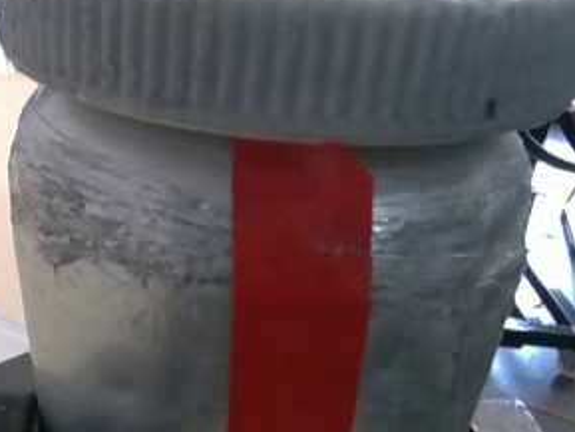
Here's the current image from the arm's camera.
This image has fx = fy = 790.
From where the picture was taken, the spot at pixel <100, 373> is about 0.061 m away.
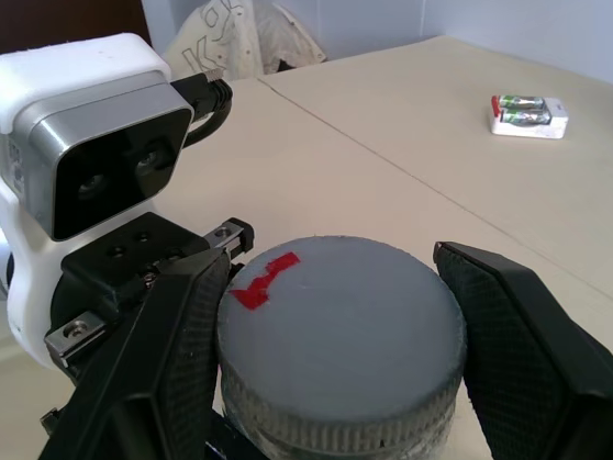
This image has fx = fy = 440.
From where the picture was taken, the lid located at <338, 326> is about 0.081 m away.
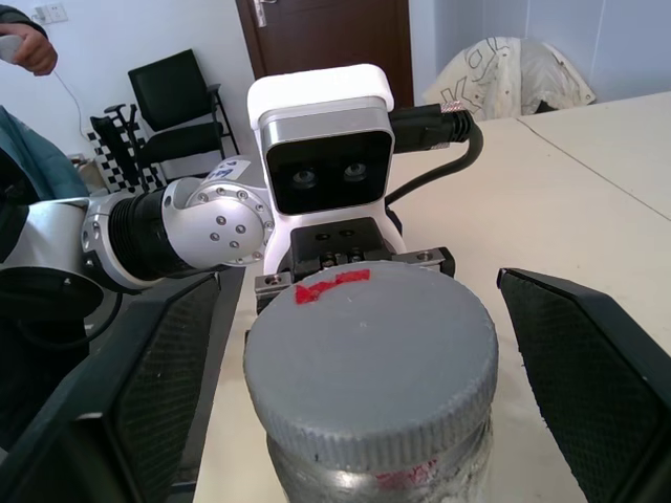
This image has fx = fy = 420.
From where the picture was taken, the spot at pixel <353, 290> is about 0.087 m away.
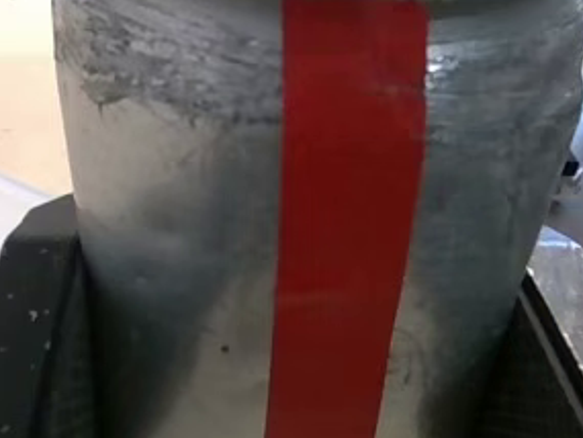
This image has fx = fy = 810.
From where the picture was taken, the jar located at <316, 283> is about 0.062 m away.
